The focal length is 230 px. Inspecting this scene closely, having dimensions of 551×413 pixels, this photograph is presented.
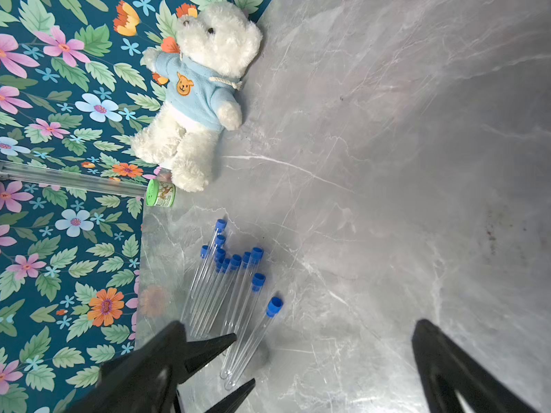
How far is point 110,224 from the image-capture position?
0.86 meters

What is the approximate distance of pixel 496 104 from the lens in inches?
5.77

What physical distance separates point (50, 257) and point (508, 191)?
1.02 metres

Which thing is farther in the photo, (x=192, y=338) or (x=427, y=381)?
(x=192, y=338)

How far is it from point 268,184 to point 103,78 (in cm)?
46.9

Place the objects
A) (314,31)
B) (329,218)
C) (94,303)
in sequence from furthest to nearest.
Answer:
1. (94,303)
2. (314,31)
3. (329,218)

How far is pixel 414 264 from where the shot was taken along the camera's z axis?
0.17m

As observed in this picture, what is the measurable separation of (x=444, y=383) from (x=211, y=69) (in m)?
0.43

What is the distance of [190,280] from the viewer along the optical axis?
1.616 ft

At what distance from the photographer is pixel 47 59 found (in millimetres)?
479

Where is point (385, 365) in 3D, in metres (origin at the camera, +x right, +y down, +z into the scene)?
(0.089, 0.119, 0.182)

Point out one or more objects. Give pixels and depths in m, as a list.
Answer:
- table (417, 178): 0.180 m

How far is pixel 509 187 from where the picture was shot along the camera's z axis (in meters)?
0.14

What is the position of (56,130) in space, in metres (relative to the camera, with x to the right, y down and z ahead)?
(-0.565, -0.183, 0.643)

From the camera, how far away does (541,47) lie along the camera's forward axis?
13.2cm

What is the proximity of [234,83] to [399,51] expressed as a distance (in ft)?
0.91

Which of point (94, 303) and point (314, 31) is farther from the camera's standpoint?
point (94, 303)

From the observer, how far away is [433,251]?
0.17m
